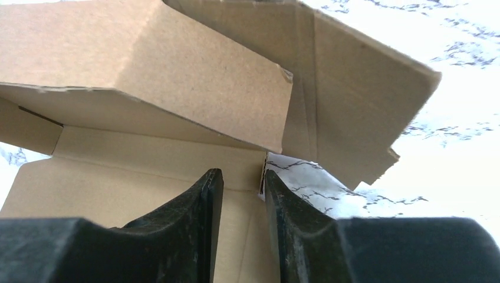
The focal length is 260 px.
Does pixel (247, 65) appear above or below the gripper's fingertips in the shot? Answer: above
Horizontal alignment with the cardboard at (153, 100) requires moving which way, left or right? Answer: left
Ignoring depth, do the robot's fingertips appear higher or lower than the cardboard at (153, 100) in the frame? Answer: lower
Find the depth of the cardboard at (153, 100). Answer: 0.057 m
